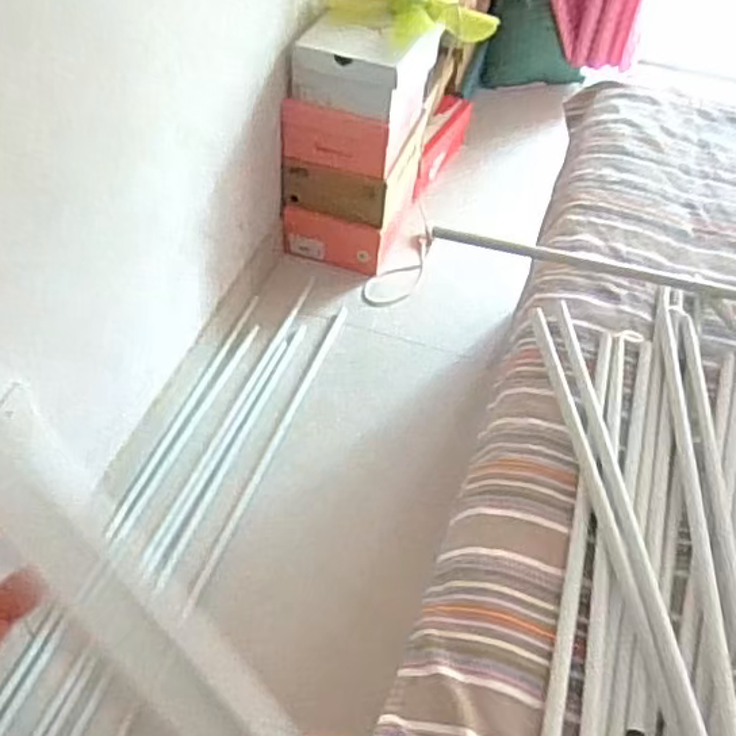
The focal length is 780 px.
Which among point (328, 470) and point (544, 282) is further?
point (328, 470)

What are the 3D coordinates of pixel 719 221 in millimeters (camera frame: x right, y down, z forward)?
(485, -203, 1080)

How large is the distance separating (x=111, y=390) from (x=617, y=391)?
28.85 inches

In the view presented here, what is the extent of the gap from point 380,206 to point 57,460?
34.58 inches

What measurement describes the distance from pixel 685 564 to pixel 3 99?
838 millimetres

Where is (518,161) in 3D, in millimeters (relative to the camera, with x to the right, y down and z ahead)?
(391, -535, 2028)

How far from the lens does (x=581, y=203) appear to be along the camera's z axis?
1.095m

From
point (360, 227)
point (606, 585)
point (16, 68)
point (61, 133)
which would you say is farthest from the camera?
point (360, 227)

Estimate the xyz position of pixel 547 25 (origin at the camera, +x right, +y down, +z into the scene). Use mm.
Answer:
(541, -1036, 2364)

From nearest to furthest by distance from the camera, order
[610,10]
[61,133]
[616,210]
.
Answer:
[61,133] < [616,210] < [610,10]

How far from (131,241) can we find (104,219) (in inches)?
3.09

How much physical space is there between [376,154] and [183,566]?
874 mm

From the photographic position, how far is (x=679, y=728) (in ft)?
1.919

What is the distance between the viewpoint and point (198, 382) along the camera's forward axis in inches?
57.48

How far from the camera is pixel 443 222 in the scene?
70.92 inches

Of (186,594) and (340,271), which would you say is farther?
(340,271)

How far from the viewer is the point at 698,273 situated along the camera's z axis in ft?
3.214

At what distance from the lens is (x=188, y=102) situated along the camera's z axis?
3.936 feet

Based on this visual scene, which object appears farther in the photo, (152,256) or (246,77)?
(246,77)

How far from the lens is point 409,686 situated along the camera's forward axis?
638 millimetres

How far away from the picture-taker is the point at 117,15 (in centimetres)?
97.9

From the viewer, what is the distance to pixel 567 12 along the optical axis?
2366 mm

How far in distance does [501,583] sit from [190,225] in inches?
33.93
